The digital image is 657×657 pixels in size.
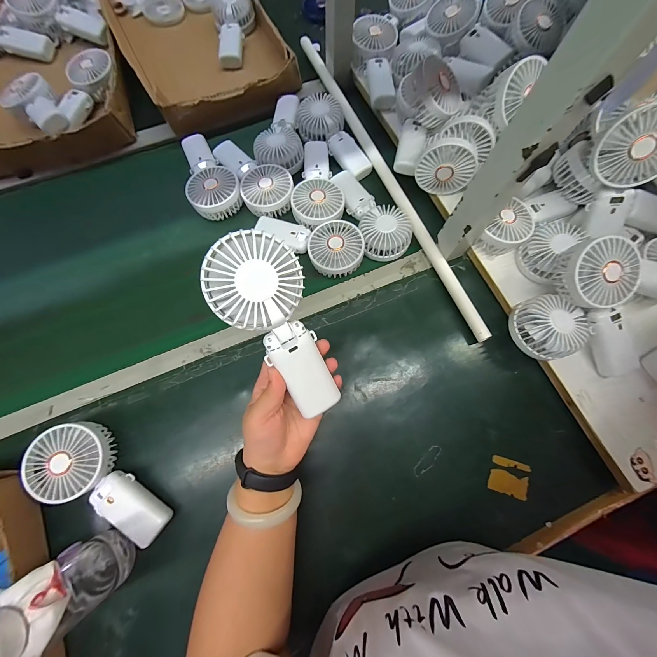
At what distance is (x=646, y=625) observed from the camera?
0.541 ft

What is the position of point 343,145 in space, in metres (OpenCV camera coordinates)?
(0.028, -0.334, 0.505)

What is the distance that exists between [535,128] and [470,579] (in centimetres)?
38.0

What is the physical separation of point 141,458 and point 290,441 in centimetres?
23.8

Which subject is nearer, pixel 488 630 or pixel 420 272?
pixel 488 630

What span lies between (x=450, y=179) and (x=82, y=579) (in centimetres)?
69.8

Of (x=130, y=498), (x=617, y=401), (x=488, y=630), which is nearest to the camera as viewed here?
(x=488, y=630)

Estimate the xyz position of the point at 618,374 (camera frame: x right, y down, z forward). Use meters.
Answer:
(0.389, 0.061, 0.371)

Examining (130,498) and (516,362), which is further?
(516,362)

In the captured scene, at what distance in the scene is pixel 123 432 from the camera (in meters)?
0.38

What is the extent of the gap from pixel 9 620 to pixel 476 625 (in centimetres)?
35.9

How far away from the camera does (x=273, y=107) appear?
53.7 cm

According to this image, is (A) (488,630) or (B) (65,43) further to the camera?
(B) (65,43)

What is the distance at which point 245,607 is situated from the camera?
0.25 meters

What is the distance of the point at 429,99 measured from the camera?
40.2 cm

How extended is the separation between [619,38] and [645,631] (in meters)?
0.36

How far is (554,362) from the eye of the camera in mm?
385

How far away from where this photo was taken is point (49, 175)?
51.7cm

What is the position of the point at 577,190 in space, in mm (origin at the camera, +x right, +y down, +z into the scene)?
(368, -204, 408)

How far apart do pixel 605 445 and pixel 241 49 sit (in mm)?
936

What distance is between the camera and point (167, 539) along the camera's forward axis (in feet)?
1.15

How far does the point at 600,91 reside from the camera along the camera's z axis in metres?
0.21

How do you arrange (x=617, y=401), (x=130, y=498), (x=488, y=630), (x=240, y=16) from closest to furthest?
(x=488, y=630) < (x=130, y=498) < (x=617, y=401) < (x=240, y=16)
